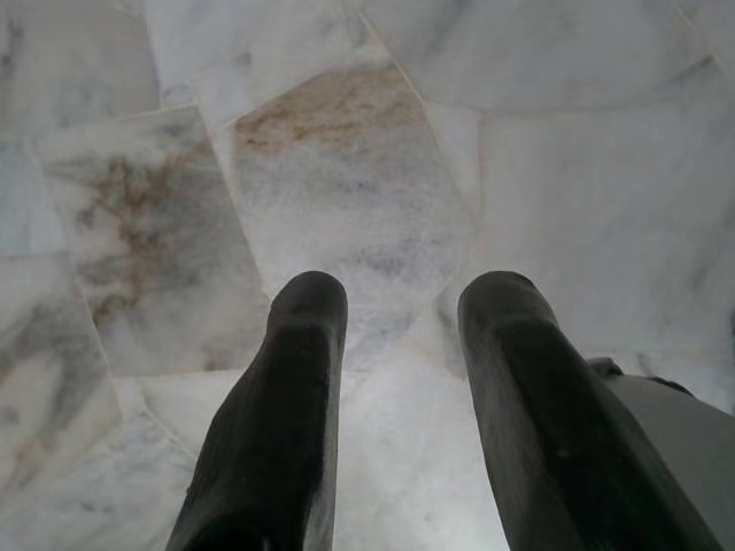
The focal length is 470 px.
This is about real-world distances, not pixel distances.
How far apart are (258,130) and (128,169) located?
0.233 m

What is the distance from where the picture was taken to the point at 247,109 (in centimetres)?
68.4

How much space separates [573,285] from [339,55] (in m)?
0.445

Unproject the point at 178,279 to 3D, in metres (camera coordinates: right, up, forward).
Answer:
(-0.296, -0.008, 0.713)

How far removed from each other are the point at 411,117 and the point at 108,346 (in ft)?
1.953

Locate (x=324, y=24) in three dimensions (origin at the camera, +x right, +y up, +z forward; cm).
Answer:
(-6.5, 35.5, 65.5)

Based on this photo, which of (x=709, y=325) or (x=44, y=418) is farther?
(x=44, y=418)

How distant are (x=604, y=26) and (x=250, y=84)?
481 millimetres

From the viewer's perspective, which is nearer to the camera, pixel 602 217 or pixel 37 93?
pixel 602 217

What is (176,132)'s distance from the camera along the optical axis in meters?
0.712

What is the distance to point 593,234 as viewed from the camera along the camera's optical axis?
57.5cm

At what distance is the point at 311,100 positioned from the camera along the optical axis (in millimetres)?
661

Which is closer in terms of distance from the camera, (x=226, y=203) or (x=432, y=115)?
(x=432, y=115)

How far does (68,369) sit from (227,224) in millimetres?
382

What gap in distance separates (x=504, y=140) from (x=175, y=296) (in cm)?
53.2

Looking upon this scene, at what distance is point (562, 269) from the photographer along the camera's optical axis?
58.4 centimetres

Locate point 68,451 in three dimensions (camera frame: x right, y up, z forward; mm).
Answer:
(-511, -301, 778)

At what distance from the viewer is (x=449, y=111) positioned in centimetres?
61.3

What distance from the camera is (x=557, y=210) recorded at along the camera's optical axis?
58.4 cm

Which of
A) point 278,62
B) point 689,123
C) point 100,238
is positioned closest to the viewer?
point 689,123

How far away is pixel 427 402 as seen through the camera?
0.629 metres

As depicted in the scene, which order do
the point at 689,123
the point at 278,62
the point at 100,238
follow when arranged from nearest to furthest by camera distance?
the point at 689,123 → the point at 278,62 → the point at 100,238

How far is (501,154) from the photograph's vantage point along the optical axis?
0.599m
